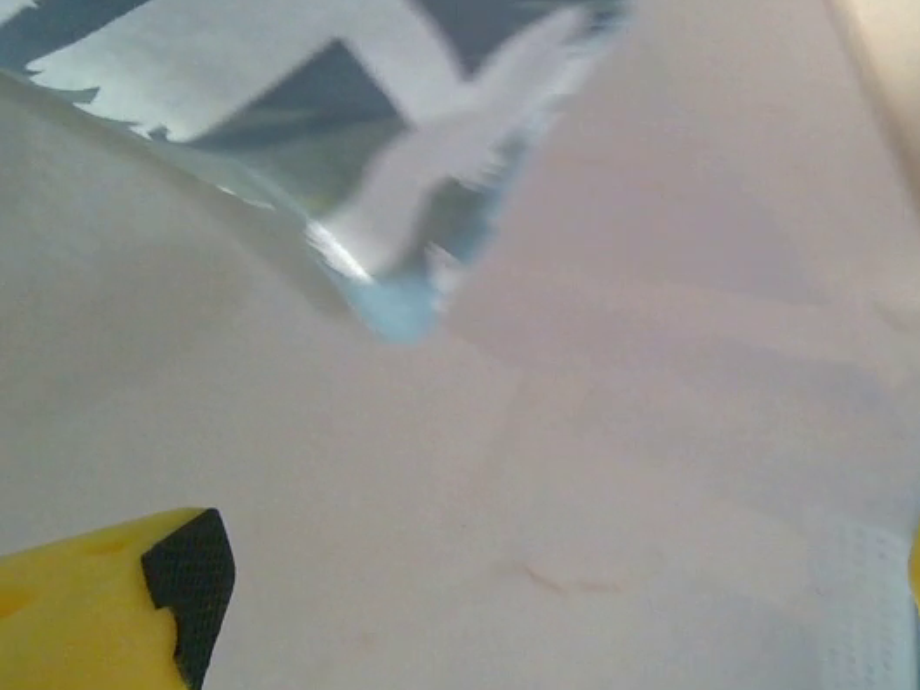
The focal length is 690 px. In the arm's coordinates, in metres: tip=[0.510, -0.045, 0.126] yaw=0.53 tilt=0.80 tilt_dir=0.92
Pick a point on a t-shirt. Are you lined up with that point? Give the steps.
T-shirt: at (348, 63)
Going straight down, the gripper lands at: (269, 377)
Error right in the image ≈ 0.006 m
Error up in the image ≈ 0.072 m
Image right, in the arm's axes = (cos(yaw), sin(yaw)) = (cos(0.53), sin(0.53)) = (0.863, 0.506)
Image up, in the arm's axes = (-sin(yaw), cos(yaw)) = (-0.506, 0.863)
Move = error right · image right + error up · image up = 0.006 · (0.863, 0.506) + 0.072 · (-0.506, 0.863) = (-0.031, 0.065) m
New position = tip + move = (0.510, -0.045) + (-0.031, 0.065) = (0.479, 0.020) m
Length of the move = √((-0.031)² + 0.065²) = 0.072 m
Lined up (within 0.02 m)? 0.072 ≥ 0.02, so no
